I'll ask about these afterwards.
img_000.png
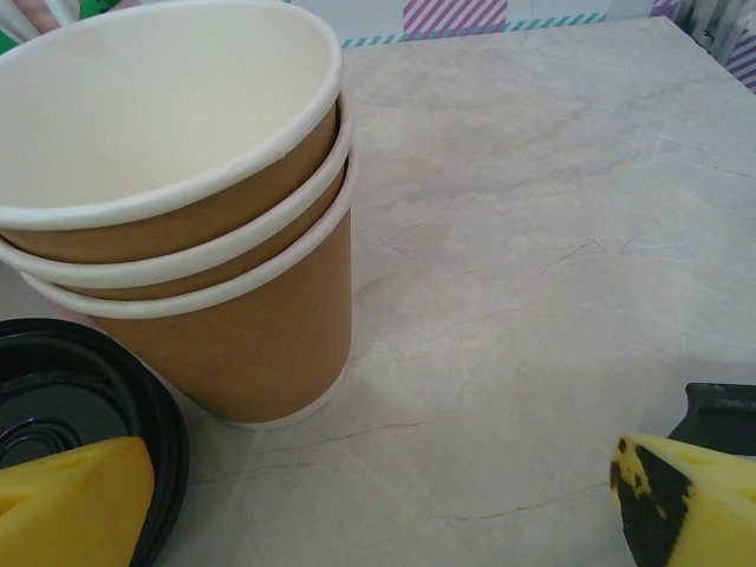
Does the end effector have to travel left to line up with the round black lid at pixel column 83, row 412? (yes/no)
yes
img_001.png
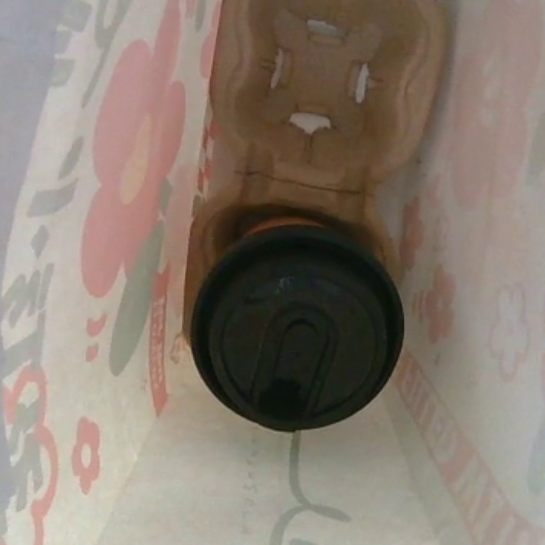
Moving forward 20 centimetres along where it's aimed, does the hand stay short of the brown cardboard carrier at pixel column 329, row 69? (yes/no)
yes
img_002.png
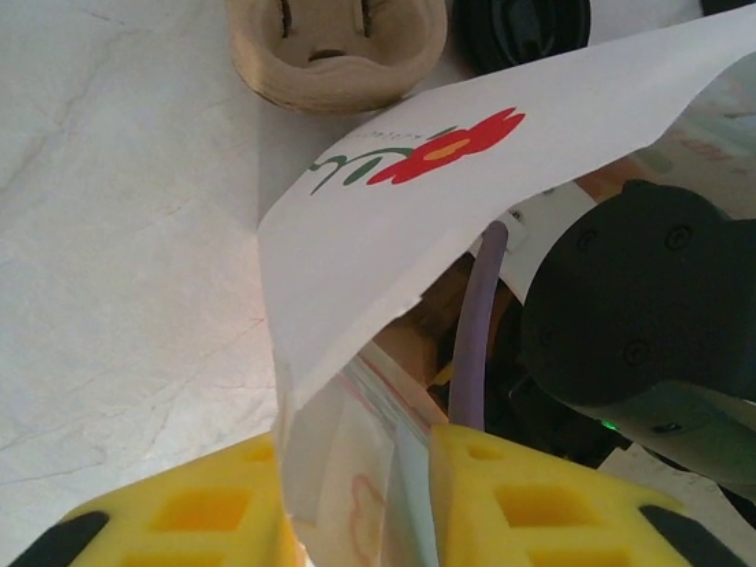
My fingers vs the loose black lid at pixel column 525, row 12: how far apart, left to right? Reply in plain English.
That's 10.4 centimetres right.
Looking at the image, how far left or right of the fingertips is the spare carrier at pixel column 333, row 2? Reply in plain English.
I'd say 1.8 centimetres left.
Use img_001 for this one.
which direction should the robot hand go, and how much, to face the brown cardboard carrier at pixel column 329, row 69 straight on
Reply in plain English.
About 3.9 centimetres right and 1.2 centimetres up.
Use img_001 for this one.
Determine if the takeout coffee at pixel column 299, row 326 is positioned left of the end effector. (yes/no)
no
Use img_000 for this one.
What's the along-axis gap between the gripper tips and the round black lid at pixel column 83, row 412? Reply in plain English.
4.6 centimetres or so.
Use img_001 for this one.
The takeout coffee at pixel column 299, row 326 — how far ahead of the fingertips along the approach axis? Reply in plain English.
Looks like 13.2 centimetres.
